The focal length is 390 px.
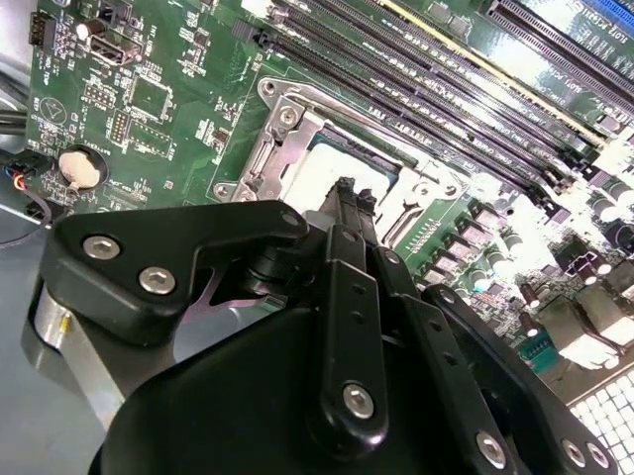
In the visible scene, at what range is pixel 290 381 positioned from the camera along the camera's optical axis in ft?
0.23

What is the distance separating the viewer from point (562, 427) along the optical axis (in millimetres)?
83

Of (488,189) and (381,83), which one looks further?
(488,189)

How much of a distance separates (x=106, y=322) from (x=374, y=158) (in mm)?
133

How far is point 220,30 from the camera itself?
15.5 cm

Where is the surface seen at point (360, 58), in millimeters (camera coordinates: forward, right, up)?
(154, 18, 69)

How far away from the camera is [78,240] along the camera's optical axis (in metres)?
0.07

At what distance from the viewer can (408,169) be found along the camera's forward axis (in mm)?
175

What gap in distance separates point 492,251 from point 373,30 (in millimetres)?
122

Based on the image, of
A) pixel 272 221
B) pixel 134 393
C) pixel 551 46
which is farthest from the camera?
pixel 551 46

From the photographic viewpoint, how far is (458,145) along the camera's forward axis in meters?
0.17

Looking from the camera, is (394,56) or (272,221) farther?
(394,56)

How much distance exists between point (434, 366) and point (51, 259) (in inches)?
2.92

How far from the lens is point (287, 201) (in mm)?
186

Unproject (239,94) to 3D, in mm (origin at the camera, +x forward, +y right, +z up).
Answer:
(168, -33, 61)

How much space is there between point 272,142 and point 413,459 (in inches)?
5.45

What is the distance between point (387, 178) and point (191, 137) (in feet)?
0.30

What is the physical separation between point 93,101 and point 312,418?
0.579 feet

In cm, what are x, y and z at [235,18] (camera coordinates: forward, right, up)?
(15.2, -3.1, 8.5)

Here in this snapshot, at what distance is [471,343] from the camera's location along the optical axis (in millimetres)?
105

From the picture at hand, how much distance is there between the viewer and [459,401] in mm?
71

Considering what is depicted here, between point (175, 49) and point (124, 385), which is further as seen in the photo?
point (175, 49)

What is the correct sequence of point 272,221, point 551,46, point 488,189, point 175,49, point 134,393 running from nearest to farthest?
point 134,393 → point 272,221 → point 551,46 → point 175,49 → point 488,189
